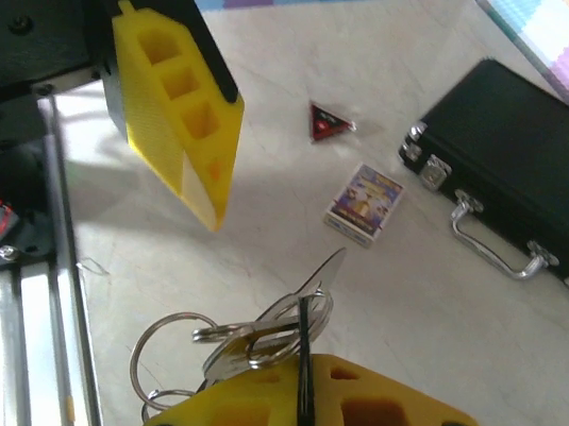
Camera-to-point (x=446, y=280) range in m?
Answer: around 0.437 m
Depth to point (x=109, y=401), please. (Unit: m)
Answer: around 0.339 m
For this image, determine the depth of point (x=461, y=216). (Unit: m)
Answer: around 0.462 m
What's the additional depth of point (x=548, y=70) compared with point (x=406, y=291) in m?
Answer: around 0.252 m
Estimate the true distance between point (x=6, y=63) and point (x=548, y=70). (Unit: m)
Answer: around 0.780 m
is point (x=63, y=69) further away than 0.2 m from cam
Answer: no
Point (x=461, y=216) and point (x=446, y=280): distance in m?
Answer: around 0.078 m
